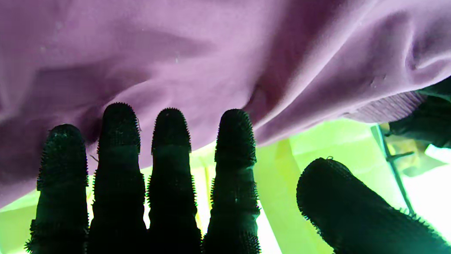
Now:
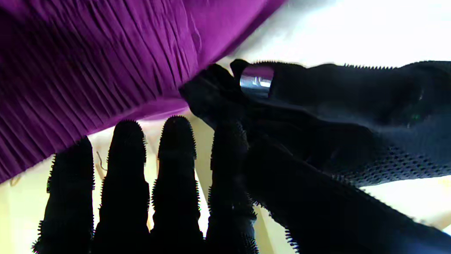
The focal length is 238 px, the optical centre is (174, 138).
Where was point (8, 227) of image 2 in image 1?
hidden
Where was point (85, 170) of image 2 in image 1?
on the gripper
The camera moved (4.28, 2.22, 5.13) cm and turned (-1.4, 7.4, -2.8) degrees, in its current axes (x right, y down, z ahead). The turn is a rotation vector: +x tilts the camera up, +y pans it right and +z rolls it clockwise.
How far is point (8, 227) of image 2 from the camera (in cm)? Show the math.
Match in image 1: hidden, so can't triangulate
Depth by eye ≈ 46.1 cm
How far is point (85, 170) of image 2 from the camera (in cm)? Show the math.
Match in image 1: it moves with the camera, so can't triangulate
Depth by eye ≈ 9.6 cm
